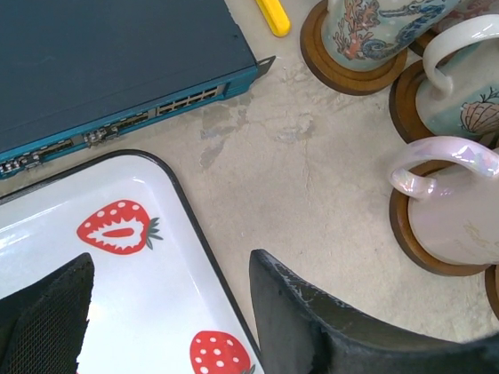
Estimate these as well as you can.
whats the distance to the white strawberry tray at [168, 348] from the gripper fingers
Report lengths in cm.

18.7 cm

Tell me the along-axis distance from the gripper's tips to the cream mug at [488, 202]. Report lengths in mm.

83 mm

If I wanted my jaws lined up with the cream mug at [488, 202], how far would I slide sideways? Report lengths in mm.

right: 204 mm

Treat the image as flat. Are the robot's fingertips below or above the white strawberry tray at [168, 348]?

above

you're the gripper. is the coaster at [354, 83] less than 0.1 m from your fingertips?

no

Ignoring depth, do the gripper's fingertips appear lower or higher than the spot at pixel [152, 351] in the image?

higher

